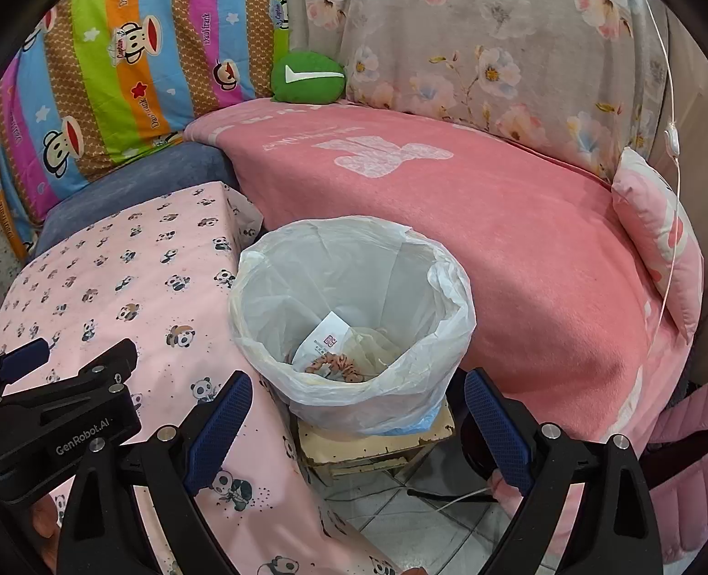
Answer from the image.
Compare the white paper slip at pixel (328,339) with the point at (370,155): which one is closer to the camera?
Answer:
the white paper slip at pixel (328,339)
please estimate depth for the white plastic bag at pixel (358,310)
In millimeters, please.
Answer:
approx. 471mm
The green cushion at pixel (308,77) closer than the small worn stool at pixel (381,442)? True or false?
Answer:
false
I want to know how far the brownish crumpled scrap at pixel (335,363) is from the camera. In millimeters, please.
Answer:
approx. 381mm
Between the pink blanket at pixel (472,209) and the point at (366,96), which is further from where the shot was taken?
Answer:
the point at (366,96)
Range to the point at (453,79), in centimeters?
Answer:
approx. 73.9cm
